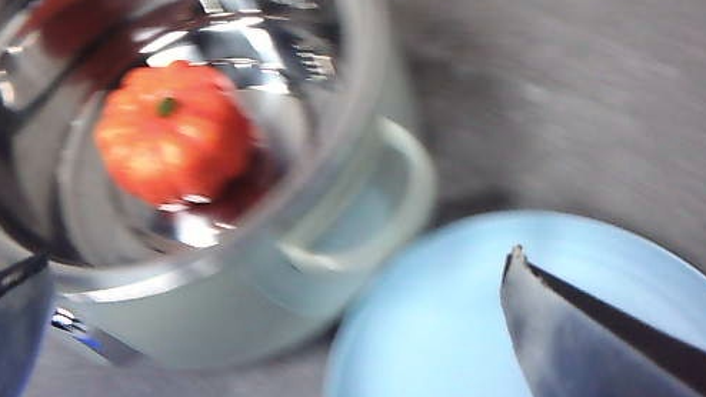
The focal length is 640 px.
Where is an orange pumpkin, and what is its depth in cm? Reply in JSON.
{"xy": [172, 133], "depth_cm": 32.1}
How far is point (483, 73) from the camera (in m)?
0.407
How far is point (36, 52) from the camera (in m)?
0.374
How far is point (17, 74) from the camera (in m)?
0.367
